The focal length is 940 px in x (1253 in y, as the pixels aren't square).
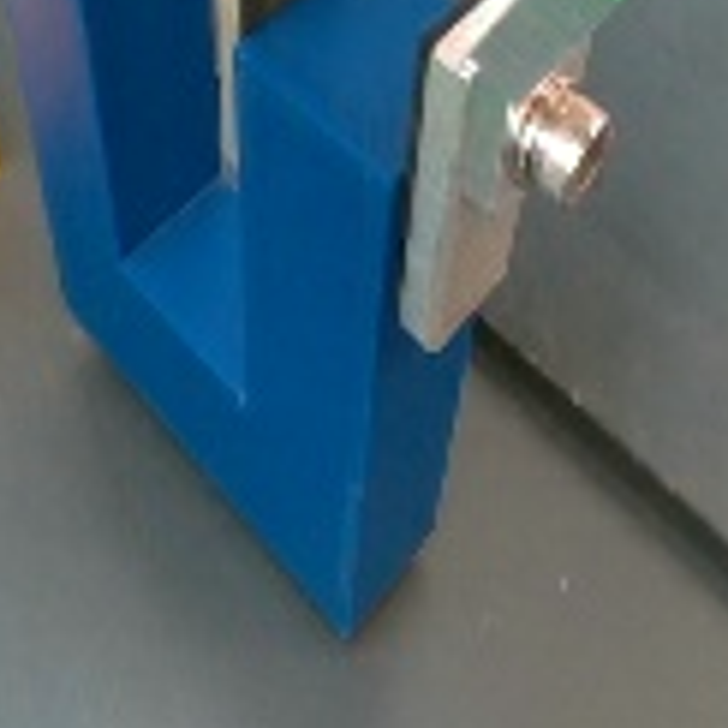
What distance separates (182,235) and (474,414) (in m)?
0.081

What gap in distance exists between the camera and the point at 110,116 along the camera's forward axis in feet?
0.636

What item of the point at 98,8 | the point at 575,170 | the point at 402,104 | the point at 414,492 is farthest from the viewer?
the point at 414,492

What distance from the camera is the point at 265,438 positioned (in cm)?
19.8

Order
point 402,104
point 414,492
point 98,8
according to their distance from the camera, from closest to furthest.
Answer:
1. point 402,104
2. point 98,8
3. point 414,492

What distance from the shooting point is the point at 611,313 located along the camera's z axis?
0.753 feet

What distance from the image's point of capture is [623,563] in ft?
0.730

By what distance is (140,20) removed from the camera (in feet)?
0.620

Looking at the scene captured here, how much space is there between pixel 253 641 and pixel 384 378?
0.068 metres

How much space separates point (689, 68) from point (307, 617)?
0.131m

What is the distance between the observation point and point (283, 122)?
146 mm

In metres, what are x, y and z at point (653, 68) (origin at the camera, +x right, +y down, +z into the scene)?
(0.069, -0.053, 0.228)

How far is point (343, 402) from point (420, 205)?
0.043 meters

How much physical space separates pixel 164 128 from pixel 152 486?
6.4cm

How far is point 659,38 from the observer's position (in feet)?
0.748

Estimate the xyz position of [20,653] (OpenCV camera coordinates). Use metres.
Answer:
(-0.076, 0.048, 0.201)

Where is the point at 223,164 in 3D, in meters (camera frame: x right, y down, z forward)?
(-0.035, -0.037, 0.231)

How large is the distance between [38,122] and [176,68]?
36 mm

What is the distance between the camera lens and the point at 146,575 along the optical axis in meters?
0.212

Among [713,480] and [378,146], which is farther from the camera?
[713,480]

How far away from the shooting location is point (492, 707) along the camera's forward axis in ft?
0.664

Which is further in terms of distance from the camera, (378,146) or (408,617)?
(408,617)

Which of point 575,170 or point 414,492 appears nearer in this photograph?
point 575,170
